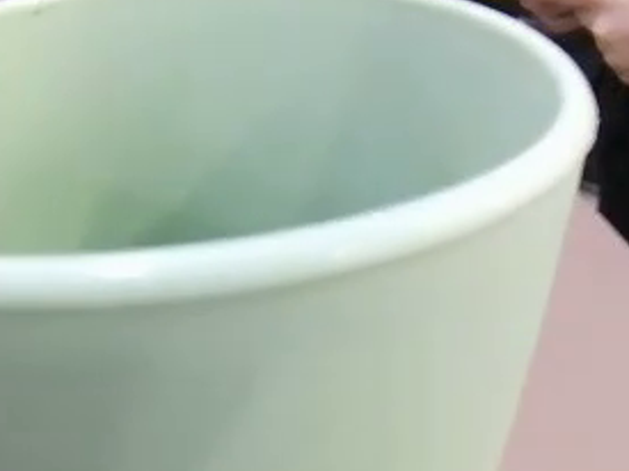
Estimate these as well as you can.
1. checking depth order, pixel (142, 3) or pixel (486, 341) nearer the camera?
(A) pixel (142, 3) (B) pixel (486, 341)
B
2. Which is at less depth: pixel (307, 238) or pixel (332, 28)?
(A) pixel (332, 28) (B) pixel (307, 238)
B
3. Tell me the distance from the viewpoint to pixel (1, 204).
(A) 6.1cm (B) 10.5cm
B
